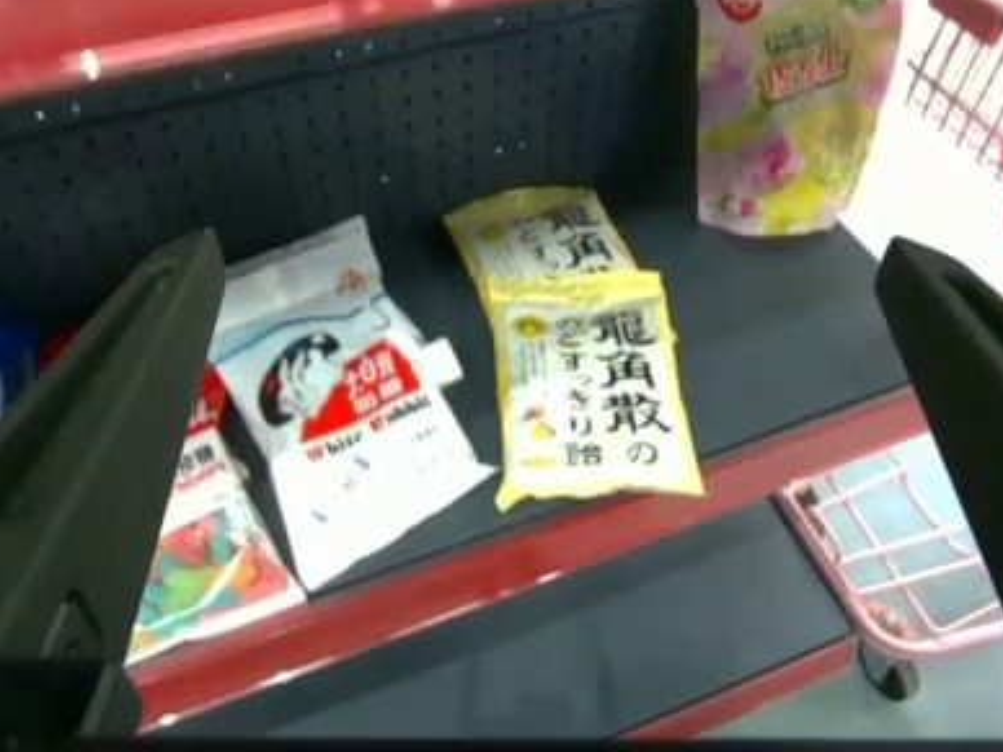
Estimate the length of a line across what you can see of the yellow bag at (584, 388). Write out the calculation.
Actual size ~ 12.2 cm
Endpoints: (500, 395), (678, 382)
Size in the image = sqrt((678 - 500)**2 + (395 - 382)**2) = 178 px
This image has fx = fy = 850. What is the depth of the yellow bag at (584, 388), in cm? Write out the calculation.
Depth = focal length * actual size / size in the image = 850 * 12.2 / 178 = 58.3 cm
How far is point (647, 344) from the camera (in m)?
0.602
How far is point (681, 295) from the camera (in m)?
0.665
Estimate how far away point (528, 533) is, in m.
0.533
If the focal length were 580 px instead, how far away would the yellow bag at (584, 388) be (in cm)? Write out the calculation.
Depth = focal length * actual size / size in the image = 580 * 12.2 / 178 = 39.8 cm
